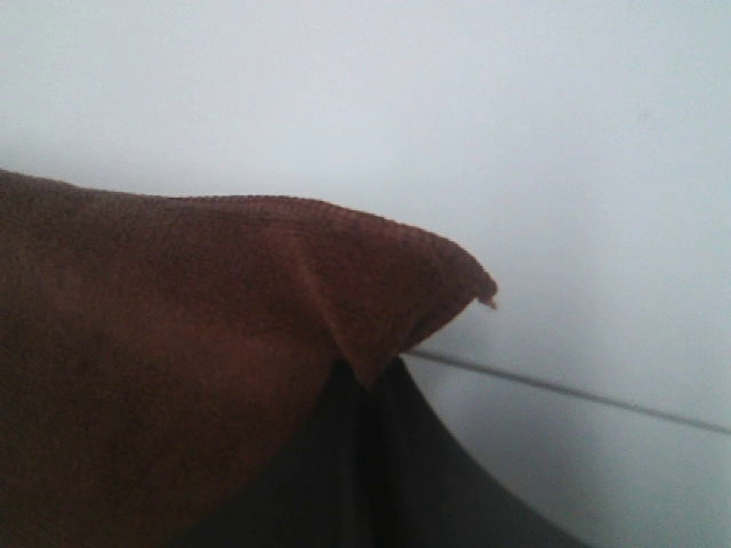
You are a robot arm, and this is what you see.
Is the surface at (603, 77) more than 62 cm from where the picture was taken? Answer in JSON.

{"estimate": false}

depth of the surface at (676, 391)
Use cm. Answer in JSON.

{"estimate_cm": 19.9}

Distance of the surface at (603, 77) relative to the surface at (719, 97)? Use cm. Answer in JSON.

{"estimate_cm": 5.3}

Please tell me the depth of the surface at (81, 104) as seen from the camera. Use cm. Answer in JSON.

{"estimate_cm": 21.0}

